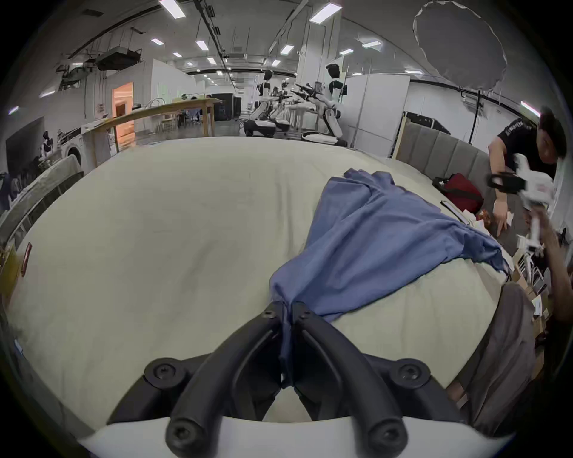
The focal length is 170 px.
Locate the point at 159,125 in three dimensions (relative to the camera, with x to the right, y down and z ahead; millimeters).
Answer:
(-4544, -3720, 4172)

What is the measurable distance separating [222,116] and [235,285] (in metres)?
8.557

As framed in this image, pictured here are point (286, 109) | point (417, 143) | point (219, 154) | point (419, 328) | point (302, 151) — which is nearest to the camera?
point (419, 328)

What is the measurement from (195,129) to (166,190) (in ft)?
18.951

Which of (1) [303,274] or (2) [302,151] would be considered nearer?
(1) [303,274]

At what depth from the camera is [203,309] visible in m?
0.136

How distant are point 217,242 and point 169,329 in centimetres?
12.2

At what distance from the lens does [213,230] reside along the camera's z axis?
8.77 inches

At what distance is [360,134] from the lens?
9.174 ft

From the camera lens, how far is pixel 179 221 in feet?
0.751

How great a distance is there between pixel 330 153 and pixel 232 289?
788 millimetres

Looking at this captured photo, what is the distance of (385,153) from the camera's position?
7.801 feet

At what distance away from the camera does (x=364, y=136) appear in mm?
2726

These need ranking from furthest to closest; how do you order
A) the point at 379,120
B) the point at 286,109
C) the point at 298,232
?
the point at 286,109 > the point at 379,120 > the point at 298,232

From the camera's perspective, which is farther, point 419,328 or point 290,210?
point 290,210

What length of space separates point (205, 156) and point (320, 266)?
55.8 centimetres

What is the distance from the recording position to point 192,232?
0.701 feet

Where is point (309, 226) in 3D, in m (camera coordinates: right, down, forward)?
(0.035, -0.005, 0.259)

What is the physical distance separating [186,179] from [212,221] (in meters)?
0.202

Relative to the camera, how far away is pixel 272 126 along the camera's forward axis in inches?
126.49

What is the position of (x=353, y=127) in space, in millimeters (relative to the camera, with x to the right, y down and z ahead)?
(1391, -2127, 2931)

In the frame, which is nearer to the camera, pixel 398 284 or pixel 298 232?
pixel 398 284

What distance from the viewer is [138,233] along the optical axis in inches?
7.56
